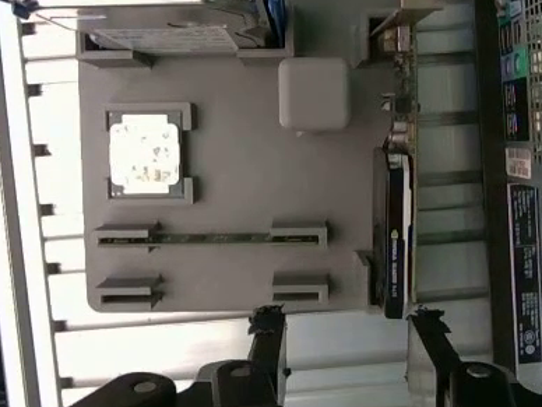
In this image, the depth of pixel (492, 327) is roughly 35.8 centimeters.
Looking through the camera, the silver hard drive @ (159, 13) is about 22.5 centimeters away.
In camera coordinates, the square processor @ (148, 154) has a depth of 35.0 centimeters.
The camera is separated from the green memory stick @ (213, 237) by 35.8 centimeters.
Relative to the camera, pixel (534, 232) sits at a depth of 34.4 centimeters.
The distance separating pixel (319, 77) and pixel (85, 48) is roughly 16.8 centimeters.
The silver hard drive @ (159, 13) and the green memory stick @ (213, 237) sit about 16.6 centimeters from each other.
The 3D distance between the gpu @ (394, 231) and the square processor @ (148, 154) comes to 16.1 centimeters.
